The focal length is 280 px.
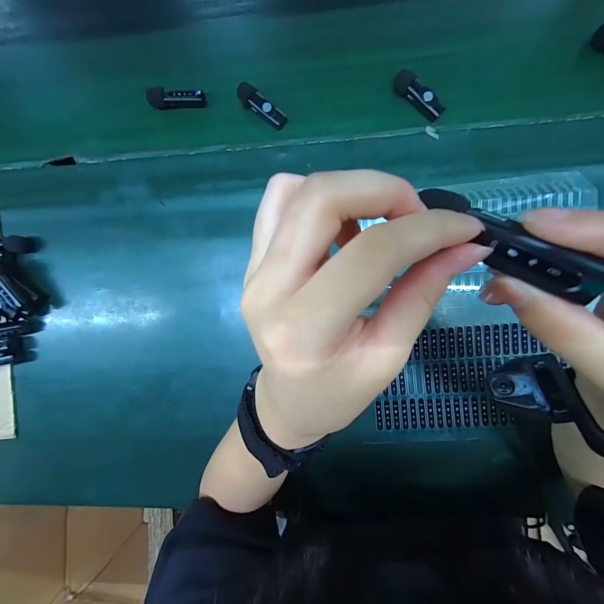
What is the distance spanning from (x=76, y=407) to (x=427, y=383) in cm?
41.3

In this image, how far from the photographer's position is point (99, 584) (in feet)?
2.141

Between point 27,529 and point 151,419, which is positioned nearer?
point 151,419

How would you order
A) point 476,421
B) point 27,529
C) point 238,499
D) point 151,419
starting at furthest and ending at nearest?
point 27,529
point 151,419
point 476,421
point 238,499

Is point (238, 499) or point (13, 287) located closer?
point (238, 499)

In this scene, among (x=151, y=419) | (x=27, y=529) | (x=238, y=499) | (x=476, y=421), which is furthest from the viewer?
(x=27, y=529)

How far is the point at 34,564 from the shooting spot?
0.525 m

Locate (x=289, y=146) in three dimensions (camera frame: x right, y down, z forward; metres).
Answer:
(-0.015, -0.177, 0.320)

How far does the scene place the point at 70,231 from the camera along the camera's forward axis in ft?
1.084

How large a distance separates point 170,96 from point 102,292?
0.779 feet

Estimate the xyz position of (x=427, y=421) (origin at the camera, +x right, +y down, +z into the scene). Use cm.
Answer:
(13.3, 12.7, 30.0)

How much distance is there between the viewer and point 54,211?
0.332 m

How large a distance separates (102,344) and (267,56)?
95.6 centimetres

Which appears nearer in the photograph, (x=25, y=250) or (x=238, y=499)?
(x=238, y=499)

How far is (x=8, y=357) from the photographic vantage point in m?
0.332

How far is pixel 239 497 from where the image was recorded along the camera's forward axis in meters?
0.234

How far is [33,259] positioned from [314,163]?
35.5cm

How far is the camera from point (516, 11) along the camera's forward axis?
0.569m

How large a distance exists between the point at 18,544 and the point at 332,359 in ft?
2.542

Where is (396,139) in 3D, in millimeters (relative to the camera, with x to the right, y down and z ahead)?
(103, -176, 305)

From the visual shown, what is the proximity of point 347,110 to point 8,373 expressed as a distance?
522mm

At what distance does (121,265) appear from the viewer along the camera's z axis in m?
0.331

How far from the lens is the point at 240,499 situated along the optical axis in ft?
0.767
